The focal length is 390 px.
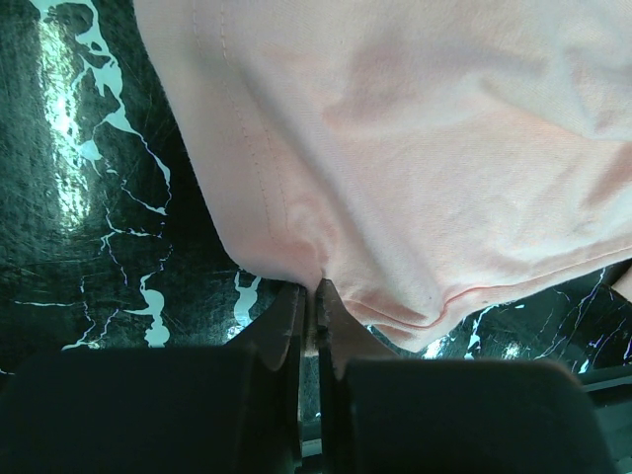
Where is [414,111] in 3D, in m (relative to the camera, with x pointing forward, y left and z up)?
(0.131, -0.033, 0.044)

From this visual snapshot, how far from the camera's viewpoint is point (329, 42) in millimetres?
114

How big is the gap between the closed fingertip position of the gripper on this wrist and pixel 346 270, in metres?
0.02

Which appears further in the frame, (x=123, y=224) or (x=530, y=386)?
(x=123, y=224)

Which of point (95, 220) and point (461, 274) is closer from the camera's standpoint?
point (95, 220)

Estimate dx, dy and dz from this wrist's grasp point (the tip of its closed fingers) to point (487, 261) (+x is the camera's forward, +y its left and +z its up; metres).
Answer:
(0.026, -0.079, 0.010)

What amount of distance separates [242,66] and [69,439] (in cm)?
10.3

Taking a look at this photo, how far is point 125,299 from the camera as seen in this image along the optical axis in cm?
13.1

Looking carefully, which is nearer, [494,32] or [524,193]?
[494,32]

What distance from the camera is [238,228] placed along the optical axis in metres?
0.13

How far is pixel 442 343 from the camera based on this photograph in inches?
7.80

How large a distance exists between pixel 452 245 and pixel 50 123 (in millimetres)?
148

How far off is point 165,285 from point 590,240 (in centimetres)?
19.9

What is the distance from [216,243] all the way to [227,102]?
0.05 m

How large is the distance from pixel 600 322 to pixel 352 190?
214mm

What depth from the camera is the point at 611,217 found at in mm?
187

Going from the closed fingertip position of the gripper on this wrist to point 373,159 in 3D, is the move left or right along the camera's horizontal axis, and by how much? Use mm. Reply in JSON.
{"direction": "right", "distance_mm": 22}

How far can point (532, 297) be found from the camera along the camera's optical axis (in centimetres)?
20.8

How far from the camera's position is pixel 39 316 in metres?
0.12

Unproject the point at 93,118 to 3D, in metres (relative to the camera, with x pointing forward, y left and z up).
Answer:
(0.104, 0.061, 0.034)

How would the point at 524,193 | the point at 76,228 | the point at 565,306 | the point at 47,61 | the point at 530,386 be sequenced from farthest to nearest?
the point at 565,306
the point at 524,193
the point at 76,228
the point at 47,61
the point at 530,386

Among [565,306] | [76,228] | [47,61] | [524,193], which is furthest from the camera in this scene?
[565,306]

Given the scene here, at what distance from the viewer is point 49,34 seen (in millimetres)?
94

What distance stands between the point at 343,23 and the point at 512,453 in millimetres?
116

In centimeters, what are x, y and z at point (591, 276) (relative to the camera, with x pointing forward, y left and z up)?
(21.7, -15.6, -2.0)

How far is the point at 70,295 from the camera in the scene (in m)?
0.12

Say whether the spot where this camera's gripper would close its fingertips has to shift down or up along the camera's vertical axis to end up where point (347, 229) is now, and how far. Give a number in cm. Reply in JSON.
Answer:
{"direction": "up", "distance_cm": 2.3}
